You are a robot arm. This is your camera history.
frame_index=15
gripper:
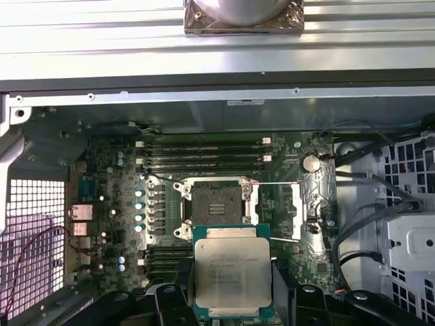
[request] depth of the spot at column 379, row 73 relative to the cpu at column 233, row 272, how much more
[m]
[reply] Something like 0.026 m.
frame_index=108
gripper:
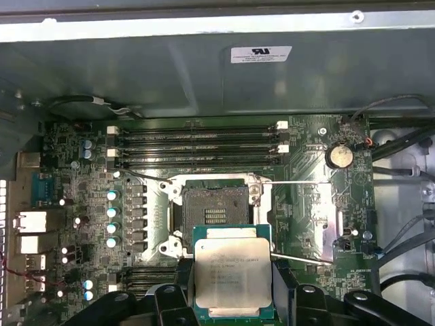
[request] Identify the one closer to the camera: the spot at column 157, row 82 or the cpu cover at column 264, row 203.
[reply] I'd say the spot at column 157, row 82.
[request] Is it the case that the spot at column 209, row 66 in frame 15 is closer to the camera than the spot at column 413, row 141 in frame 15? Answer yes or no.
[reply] No
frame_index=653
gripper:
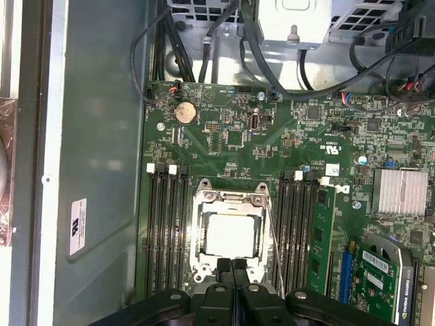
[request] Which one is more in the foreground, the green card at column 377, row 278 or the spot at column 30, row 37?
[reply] Looks like the spot at column 30, row 37.
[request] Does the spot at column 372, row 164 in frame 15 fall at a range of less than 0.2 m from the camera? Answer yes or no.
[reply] No
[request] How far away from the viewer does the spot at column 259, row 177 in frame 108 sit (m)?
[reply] I'd estimate 0.242 m.
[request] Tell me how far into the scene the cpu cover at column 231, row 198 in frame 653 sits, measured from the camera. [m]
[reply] It's about 0.257 m away.
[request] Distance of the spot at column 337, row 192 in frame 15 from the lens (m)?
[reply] Its depth is about 0.333 m.
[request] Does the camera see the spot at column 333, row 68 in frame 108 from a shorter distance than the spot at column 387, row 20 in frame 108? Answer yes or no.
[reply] No
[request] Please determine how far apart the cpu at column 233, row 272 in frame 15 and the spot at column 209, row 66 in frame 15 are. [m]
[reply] 0.279 m
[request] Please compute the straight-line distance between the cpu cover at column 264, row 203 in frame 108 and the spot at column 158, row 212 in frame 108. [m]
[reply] The distance is about 0.095 m.
